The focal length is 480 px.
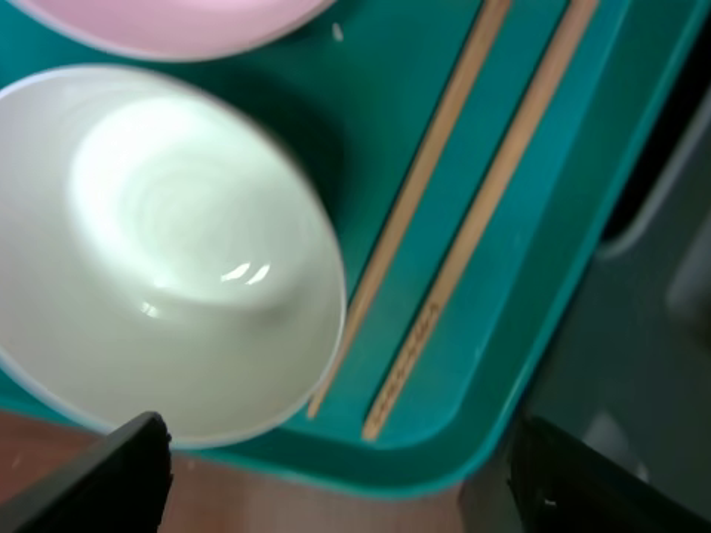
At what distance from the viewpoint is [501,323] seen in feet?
0.61

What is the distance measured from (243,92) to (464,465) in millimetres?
167

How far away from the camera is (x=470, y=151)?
0.16 meters

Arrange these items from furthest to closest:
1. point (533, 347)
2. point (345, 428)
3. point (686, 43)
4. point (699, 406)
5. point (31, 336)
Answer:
1. point (345, 428)
2. point (533, 347)
3. point (31, 336)
4. point (686, 43)
5. point (699, 406)

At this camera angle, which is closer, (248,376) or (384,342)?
(248,376)

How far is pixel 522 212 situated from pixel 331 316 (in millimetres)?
76

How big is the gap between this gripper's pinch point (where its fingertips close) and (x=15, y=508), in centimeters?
5.4

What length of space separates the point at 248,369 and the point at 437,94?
0.11 meters

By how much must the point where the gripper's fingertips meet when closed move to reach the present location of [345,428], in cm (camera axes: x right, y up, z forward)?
(-0.1, -3.8, 12.0)

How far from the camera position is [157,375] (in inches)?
6.60

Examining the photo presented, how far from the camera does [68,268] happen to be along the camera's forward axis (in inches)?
6.42

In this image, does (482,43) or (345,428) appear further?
(345,428)

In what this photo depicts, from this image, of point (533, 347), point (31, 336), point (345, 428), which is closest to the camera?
point (31, 336)

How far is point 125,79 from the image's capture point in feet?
0.42

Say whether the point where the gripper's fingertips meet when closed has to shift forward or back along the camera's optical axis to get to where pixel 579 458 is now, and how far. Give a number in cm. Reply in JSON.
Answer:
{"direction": "back", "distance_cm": 2.1}

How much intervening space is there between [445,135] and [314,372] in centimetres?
8.8

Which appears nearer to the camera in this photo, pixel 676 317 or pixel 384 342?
pixel 676 317

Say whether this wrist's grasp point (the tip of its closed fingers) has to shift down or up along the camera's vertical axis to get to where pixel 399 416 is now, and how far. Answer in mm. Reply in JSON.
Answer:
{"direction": "down", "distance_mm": 31}

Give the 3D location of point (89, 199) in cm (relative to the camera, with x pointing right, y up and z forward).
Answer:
(-9.2, 2.3, 16.2)

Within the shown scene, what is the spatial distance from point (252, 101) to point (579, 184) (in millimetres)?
111

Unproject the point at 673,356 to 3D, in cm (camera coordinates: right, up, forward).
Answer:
(7.5, -2.1, 11.6)

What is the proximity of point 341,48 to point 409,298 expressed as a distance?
3.62 inches

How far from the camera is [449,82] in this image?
0.501 feet

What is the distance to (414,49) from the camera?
0.498ft

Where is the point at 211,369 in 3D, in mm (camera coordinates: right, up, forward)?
(-52, -37, 171)

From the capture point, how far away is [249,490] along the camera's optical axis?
9.66 inches

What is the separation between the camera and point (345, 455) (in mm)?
213
